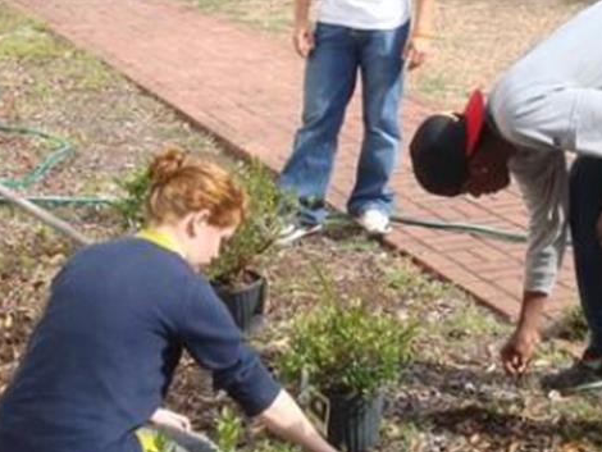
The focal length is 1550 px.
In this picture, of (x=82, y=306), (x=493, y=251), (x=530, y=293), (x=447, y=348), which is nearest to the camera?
(x=82, y=306)

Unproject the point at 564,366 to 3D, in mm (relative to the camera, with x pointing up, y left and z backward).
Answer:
(-452, -842, -4938)

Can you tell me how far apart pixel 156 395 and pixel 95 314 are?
0.29m

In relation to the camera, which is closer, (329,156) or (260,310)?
(260,310)

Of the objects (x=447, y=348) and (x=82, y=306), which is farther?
(x=447, y=348)

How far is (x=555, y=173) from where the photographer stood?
428 centimetres

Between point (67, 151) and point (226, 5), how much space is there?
479cm

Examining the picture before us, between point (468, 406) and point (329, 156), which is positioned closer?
point (468, 406)

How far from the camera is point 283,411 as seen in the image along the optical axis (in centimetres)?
362

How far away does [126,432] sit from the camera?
3.62m

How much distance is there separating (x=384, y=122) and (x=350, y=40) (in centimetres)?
36

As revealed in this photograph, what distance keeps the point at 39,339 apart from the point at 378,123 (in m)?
2.86

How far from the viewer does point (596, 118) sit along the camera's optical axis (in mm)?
3807

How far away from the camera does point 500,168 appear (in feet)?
13.3

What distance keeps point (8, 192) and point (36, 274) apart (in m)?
1.01

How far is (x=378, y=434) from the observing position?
4.42 metres

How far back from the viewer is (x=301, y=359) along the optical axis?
4.24m

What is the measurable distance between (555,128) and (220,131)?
450 centimetres

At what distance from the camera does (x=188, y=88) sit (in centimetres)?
924

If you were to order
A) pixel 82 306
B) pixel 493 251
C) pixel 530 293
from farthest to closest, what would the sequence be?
pixel 493 251 > pixel 530 293 > pixel 82 306

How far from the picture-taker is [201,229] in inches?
144

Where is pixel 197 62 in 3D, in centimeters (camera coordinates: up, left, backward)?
(106, 66, -1009)

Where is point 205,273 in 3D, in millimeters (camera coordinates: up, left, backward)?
(-157, 314, -5179)
